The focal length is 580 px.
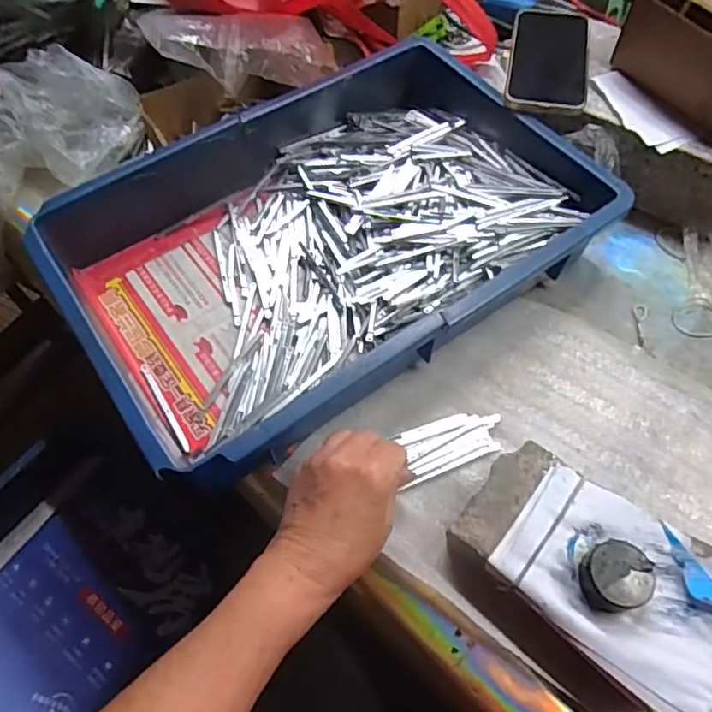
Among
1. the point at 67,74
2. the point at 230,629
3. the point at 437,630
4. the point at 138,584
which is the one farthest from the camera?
the point at 138,584

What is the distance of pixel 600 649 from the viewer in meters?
0.34

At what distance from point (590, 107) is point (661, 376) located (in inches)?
9.70

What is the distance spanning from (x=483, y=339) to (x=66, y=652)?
54.2 cm

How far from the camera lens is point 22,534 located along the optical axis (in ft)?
2.23

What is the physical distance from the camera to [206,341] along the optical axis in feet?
1.62

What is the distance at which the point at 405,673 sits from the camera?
1.381 feet

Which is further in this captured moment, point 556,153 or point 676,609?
point 556,153

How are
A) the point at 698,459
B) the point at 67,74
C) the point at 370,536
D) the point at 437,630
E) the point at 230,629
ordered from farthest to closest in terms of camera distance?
1. the point at 67,74
2. the point at 698,459
3. the point at 437,630
4. the point at 370,536
5. the point at 230,629

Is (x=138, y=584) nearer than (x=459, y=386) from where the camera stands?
No

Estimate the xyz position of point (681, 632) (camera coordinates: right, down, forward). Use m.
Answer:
(0.193, 0.164, 0.347)

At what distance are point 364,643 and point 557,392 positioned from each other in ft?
0.79

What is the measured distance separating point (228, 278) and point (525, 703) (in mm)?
394

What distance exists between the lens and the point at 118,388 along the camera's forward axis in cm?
38.8

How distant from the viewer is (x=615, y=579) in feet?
1.13

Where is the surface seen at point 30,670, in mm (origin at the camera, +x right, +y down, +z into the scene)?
(-341, 329, 612)

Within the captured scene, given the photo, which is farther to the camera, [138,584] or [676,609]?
[138,584]

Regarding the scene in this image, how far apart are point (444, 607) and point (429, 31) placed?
62.8cm

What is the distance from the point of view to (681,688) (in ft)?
1.09

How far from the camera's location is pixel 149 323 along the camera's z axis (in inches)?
19.84

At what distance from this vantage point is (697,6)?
18.60 inches

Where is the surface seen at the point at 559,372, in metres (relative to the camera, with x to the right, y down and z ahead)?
(0.166, 0.014, 0.477)

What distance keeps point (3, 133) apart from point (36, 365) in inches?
19.43
